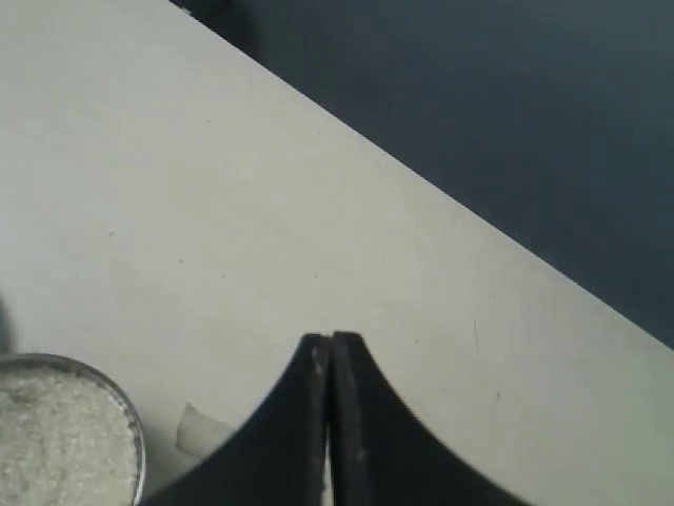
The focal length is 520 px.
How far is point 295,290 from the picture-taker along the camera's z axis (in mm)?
459

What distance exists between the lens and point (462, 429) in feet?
1.47

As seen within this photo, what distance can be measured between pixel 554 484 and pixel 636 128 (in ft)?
1.60

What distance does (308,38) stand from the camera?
0.89 metres

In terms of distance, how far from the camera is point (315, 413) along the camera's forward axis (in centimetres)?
8.3

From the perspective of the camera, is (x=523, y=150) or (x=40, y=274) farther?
(x=523, y=150)

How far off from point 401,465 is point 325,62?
2.950 ft

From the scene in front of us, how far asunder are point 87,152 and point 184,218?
0.10m

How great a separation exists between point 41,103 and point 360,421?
0.49 metres

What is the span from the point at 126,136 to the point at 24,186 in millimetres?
95

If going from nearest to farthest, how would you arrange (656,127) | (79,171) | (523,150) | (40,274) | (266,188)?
1. (40,274)
2. (79,171)
3. (266,188)
4. (656,127)
5. (523,150)

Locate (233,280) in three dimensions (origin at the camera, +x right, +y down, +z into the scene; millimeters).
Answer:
(-88, 42, 443)

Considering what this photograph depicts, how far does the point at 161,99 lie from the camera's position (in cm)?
51.0

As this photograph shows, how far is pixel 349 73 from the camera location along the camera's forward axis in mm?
892

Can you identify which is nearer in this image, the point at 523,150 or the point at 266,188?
the point at 266,188

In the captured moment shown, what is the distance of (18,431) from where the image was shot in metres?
0.30

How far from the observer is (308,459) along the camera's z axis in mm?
69

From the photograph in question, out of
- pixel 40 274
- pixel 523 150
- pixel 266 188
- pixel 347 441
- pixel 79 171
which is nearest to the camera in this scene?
pixel 347 441

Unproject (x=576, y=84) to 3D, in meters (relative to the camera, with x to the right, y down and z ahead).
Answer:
(0.324, -0.197, 0.704)

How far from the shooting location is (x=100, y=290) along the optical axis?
40.3 cm

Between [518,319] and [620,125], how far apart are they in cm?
35.9

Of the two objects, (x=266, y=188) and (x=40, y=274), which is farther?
(x=266, y=188)

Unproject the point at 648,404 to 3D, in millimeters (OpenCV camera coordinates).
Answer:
(318, 176, 533)
